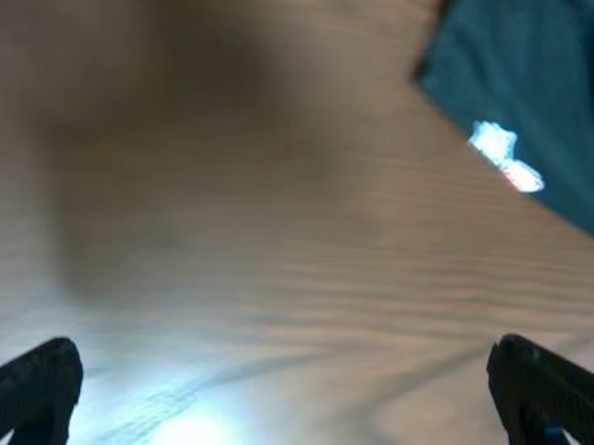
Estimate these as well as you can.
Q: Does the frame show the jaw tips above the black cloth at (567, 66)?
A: no
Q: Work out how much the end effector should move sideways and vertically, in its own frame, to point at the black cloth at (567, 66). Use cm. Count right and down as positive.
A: [18.8, -2.9]
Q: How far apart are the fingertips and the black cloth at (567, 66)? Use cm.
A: 29.8
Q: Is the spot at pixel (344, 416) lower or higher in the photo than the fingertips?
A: lower
